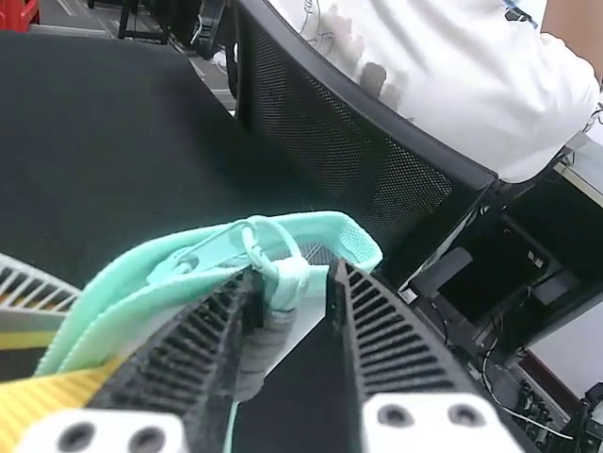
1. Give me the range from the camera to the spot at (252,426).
approx. 32.3 cm
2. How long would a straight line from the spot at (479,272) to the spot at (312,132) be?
approx. 134.9 cm
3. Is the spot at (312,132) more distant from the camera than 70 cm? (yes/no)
no
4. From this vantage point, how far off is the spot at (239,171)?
approx. 53.4 cm
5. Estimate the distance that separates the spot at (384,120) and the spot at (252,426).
approx. 34.4 cm
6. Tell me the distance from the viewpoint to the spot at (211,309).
approx. 11.2 cm
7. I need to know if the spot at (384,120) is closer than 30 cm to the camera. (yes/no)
no
